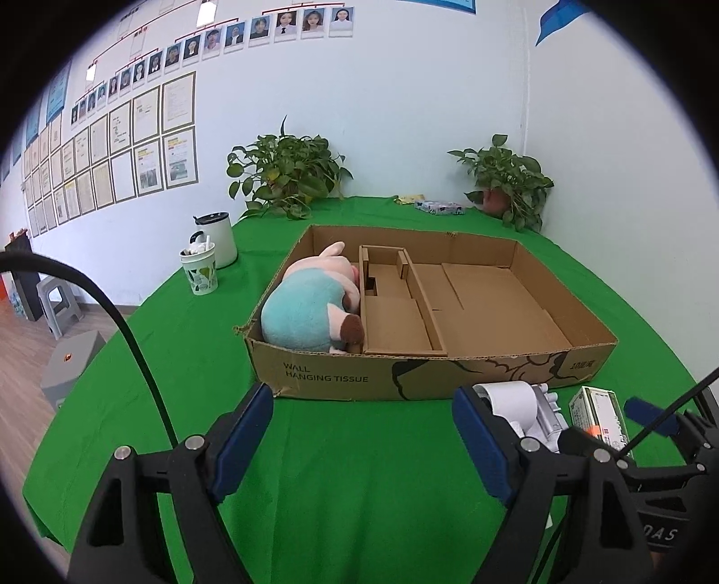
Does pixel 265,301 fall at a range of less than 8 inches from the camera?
no
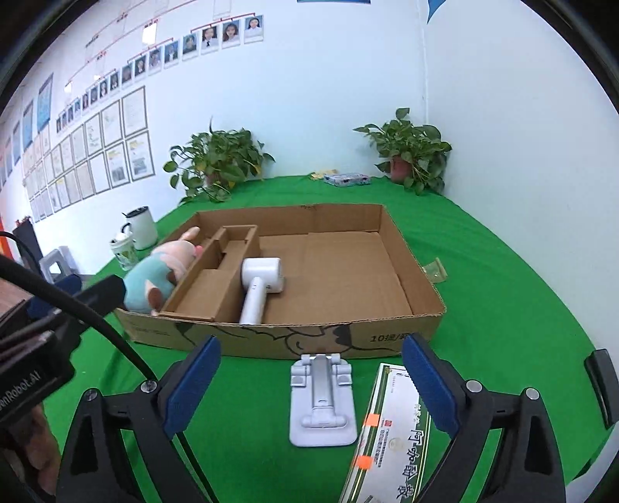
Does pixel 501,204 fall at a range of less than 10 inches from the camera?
no
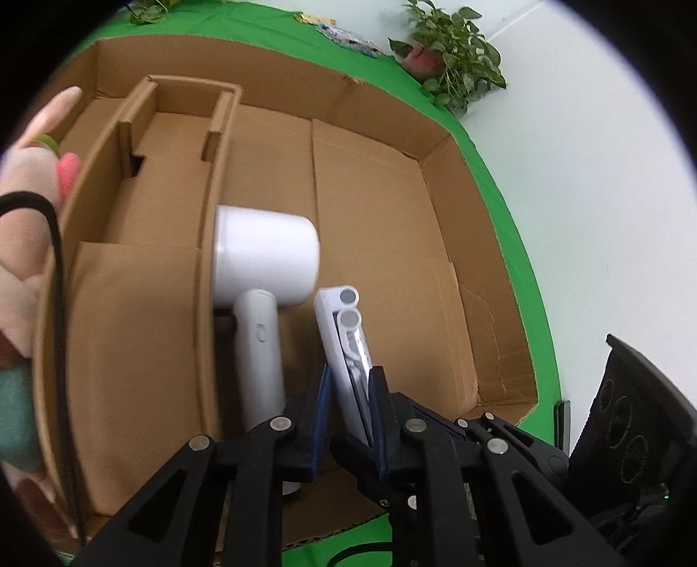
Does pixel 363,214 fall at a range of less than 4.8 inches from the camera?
no
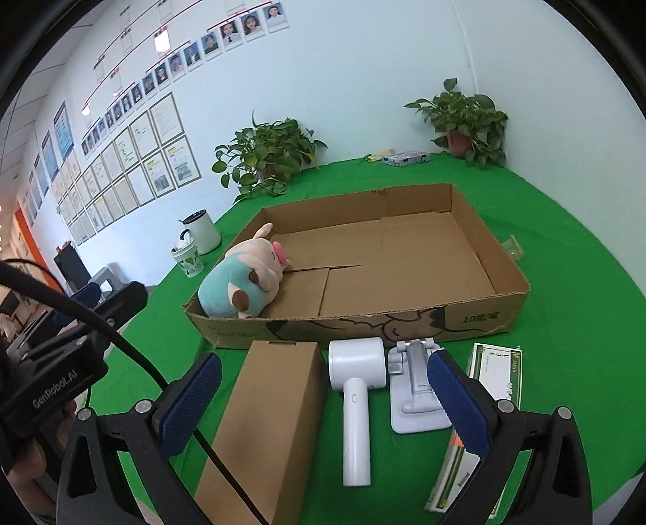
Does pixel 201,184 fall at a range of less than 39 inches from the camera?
no
